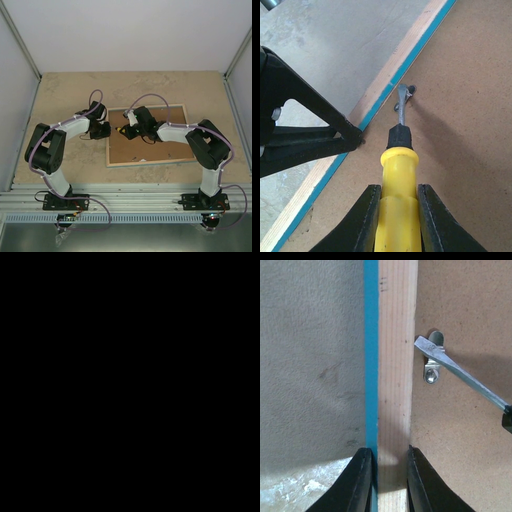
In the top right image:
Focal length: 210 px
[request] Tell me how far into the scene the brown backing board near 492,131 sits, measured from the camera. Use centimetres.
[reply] 12.1
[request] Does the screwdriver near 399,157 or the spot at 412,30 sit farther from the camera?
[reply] spot at 412,30
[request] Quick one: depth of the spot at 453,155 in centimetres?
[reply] 12.9
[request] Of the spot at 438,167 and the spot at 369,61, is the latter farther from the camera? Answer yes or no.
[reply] yes
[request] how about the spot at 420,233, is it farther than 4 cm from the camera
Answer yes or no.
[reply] yes
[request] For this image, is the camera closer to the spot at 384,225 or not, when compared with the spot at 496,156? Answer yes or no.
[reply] yes
